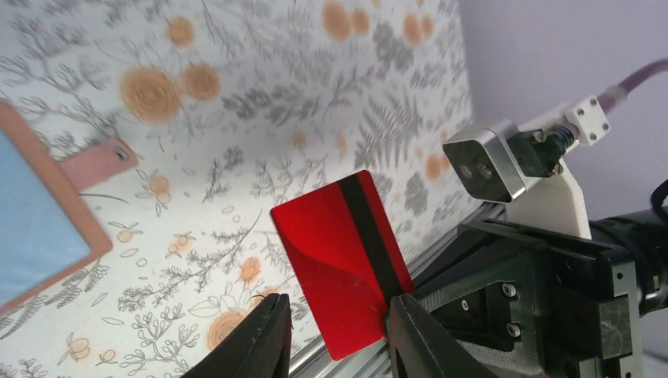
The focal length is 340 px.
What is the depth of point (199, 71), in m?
0.270
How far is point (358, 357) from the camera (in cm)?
40.2
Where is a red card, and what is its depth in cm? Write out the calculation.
Location: (332, 224)
Opposite edges: (318, 190), (380, 338)
Size in the image = sqrt((380 - 318)**2 + (338 - 190)**2) = 160 px
Physical size ~ 8.1 cm
Distance = focal length * physical size / size in the image = 340 * 8.1 / 160 = 17.2 cm
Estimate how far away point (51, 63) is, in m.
0.208
